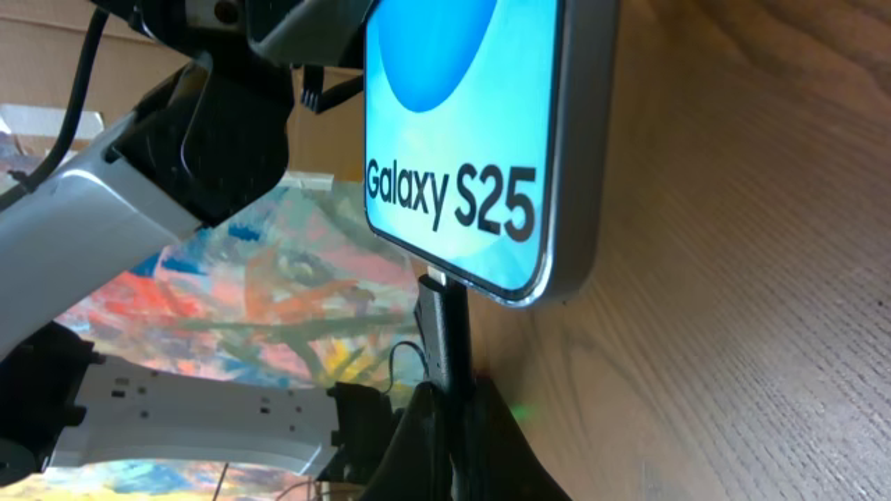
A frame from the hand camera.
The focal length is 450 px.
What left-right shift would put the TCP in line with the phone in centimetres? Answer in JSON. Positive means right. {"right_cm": 0.7}
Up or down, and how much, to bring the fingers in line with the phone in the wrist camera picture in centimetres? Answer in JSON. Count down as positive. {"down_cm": -6.8}
